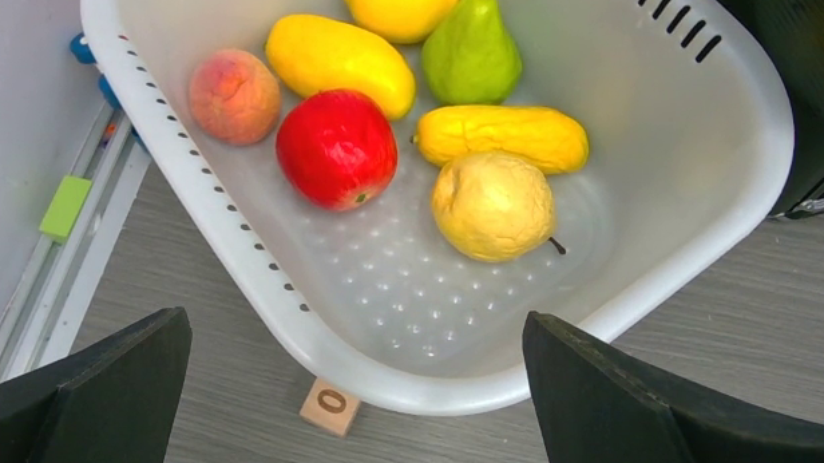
<question>Should the gripper translate right or left in the image frame to increase separation from the green pear?</question>
<answer>Left</answer>
<question>Should the yellow fruit at (328, 55) go down or up in the frame in order to reach the white tub at (395, 316)?</question>
<answer>Down</answer>
<question>Going by the photo, to move the green pear to where the yellow fruit at (328, 55) is, would you go right or left?</question>
<answer>Left</answer>
<question>From the camera's view, is the white tub at (395, 316) to the left of my hand?</question>
<answer>No</answer>
